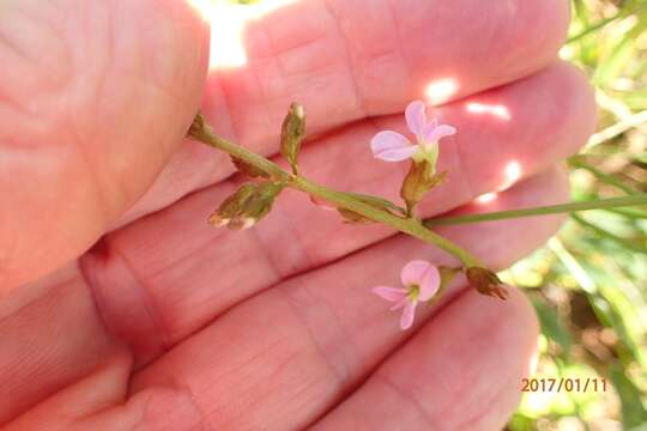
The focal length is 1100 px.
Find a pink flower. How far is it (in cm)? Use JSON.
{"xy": [404, 145], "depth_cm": 16.4}
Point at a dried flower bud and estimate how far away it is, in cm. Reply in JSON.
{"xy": [246, 205], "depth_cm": 15.2}
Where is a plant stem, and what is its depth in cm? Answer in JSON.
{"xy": [327, 193], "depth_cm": 15.7}
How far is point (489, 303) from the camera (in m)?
0.197
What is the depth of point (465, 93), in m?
0.194
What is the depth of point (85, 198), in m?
0.147
